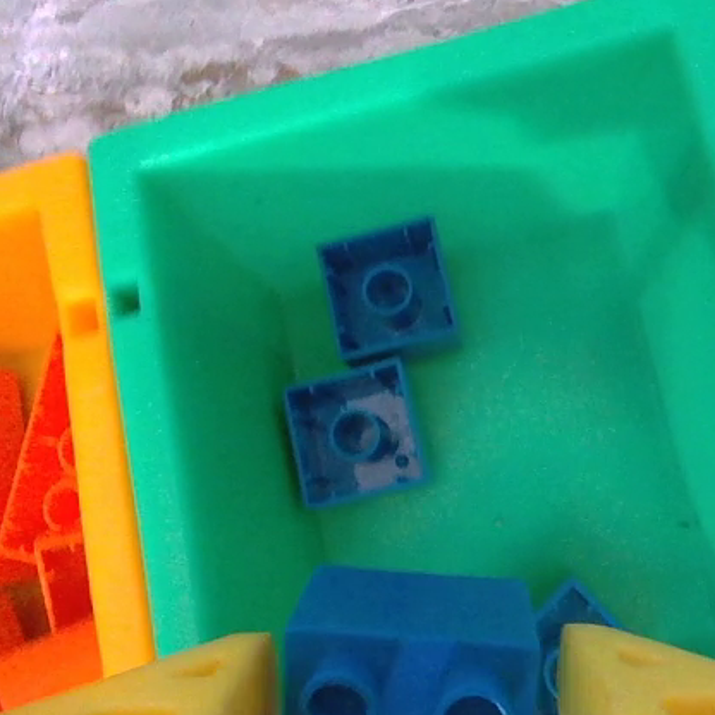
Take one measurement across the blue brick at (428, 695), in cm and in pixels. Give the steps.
Physical span ≈ 3.3 cm
Opposite edges: (285, 692), (537, 698)
Apparent span = √((537 − 285)² + (698 − 692)²) = 252 px
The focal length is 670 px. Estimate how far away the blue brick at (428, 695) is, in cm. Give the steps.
Distance = focal length × physical span / apparent span = 670 × 3.3 / 252 = 8.8 cm
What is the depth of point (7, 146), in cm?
22.6
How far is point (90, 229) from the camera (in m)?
0.128
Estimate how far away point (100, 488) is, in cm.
12.2
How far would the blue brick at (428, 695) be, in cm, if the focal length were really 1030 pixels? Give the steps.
Distance = focal length × physical span / apparent span = 1030 × 3.3 / 252 = 13.5 cm
